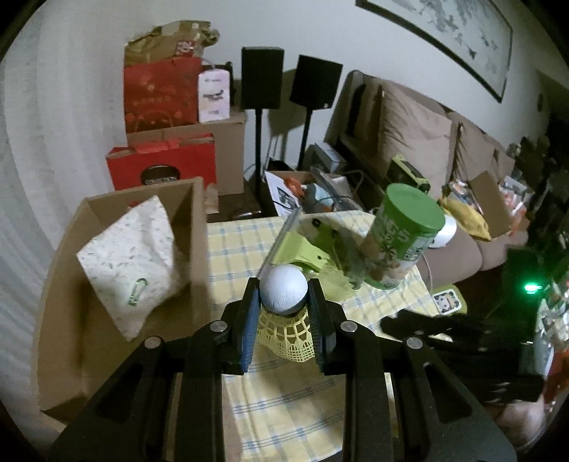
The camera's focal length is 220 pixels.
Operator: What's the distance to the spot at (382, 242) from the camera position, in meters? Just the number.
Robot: 0.29
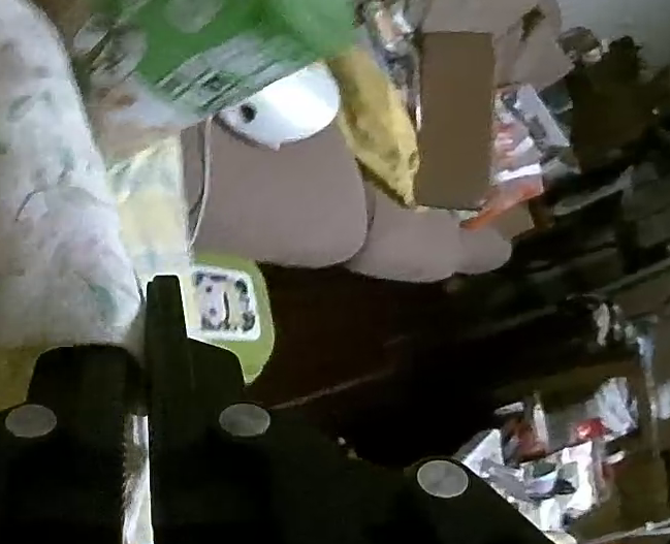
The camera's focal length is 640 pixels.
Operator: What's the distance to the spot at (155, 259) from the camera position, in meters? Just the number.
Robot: 0.32
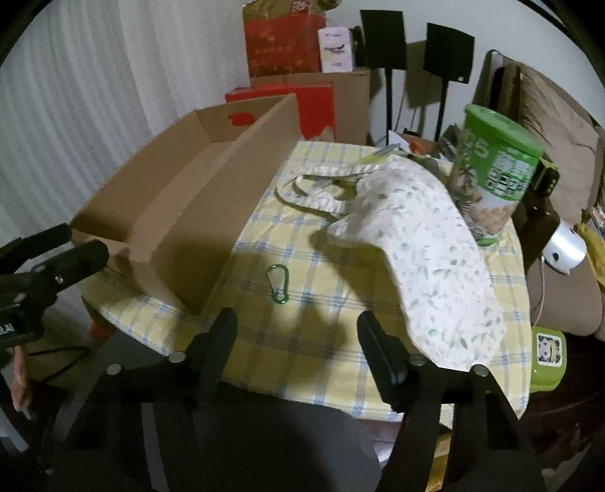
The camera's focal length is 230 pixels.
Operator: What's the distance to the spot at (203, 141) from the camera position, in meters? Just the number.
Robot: 0.44
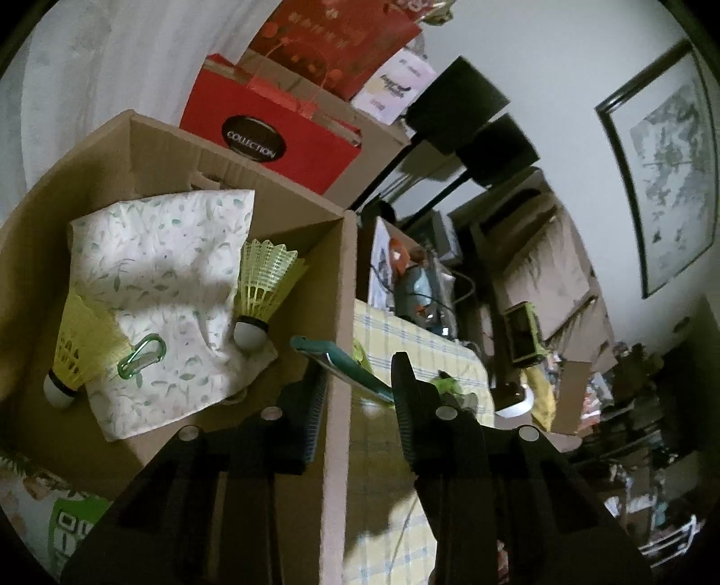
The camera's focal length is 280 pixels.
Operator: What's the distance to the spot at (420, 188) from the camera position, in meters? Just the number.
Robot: 1.00
